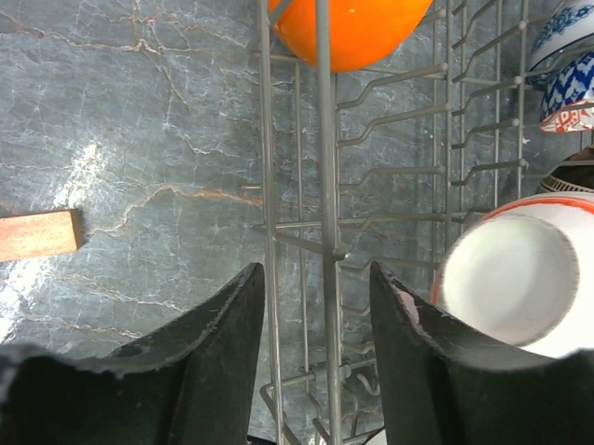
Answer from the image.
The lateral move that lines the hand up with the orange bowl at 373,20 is three centimetres right.
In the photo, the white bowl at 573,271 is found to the right of the gripper.
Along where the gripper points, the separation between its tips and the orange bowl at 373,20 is thirteen centimetres.
